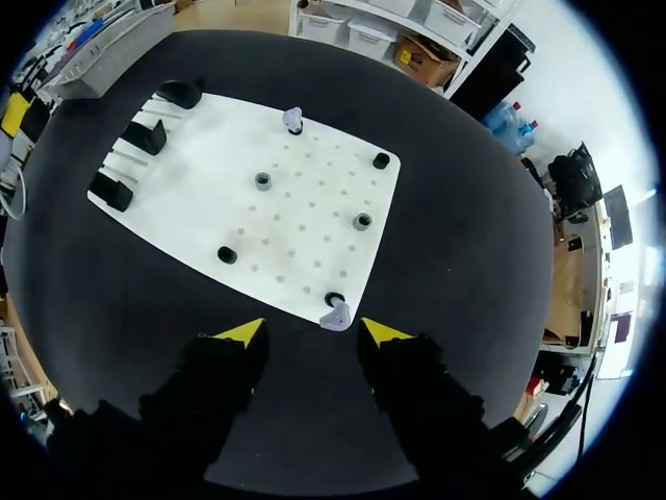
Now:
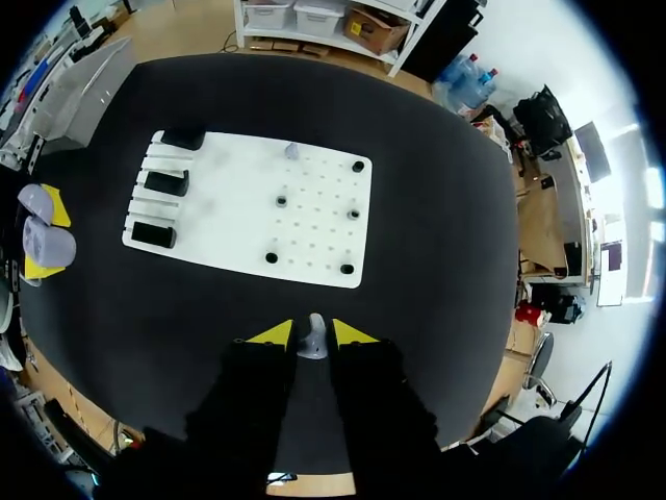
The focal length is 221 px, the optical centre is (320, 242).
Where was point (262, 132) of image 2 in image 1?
[270, 104]
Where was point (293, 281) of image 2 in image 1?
[251, 298]
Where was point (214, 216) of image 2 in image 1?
[179, 184]
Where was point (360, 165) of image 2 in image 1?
[384, 159]
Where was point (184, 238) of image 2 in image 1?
[140, 203]
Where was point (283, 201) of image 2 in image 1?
[265, 182]
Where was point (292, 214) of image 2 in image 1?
[275, 202]
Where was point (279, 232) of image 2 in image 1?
[249, 223]
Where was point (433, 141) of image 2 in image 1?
[476, 161]
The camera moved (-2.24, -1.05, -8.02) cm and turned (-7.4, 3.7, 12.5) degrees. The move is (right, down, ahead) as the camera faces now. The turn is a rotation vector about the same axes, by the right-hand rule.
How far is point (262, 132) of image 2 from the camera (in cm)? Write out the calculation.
Match in image 1: (270, 104)
Lens distortion: too large to triangulate
Depth by eye ≈ 24.5 cm
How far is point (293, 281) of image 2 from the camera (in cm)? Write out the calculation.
Match in image 1: (251, 298)
Lens distortion: small
Without the rotation = (251, 298) rotated by (7.4, -3.7, -12.5) degrees = (248, 284)
Shift in x = 248 − 293 = -45 px
Pixels from centre = 248 − 320 = -72 px
Depth = (focal length × move right − pixels from centre × move ahead) / shift = (221 × (-2.24) − (-72) × (-8.02)) / (-45) = (-495.04 − 577.44) / (-45) = -1072.48 / (-45) = 23.8 cm
